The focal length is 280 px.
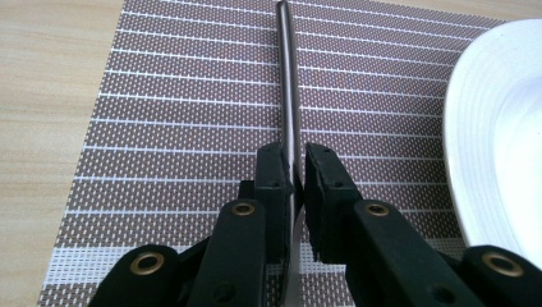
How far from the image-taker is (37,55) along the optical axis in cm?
12.2

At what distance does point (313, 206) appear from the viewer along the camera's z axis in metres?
0.084

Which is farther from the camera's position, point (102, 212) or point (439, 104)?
point (439, 104)

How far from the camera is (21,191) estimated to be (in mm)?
98

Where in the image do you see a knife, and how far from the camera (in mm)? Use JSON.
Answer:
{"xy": [288, 82], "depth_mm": 114}

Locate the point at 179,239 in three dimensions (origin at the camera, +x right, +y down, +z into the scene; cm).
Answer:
(-3.3, 3.1, 10.1)

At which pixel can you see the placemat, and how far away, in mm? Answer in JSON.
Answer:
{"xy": [159, 115], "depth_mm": 120}

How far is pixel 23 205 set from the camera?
0.317ft

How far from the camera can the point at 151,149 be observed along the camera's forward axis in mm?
113

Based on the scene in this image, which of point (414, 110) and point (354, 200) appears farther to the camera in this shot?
point (414, 110)

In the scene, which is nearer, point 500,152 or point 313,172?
point 313,172

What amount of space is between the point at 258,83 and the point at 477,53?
0.099 metres

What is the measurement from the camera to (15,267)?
8.9 cm

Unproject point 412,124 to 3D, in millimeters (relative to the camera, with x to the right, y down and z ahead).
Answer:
(73, -15, 143)

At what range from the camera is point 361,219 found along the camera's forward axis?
67 mm

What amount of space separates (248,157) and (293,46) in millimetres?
55

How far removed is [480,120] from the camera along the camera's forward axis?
0.360ft

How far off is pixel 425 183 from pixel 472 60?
0.057 metres

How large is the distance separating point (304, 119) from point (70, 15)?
0.124 meters
